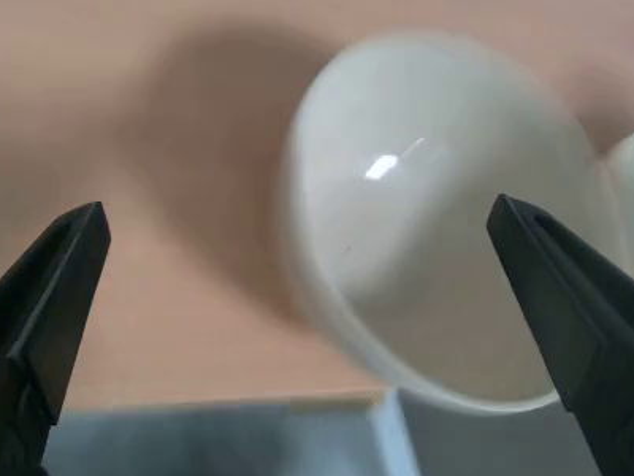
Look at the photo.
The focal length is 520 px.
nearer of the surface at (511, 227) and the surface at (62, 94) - The surface at (511, 227).
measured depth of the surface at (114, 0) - 9.4 in.
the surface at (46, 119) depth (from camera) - 8.0 in.
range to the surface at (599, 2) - 18.7 in.
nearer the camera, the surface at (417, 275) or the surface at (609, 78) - The surface at (417, 275).
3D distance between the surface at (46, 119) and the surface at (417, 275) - 7.0 in.
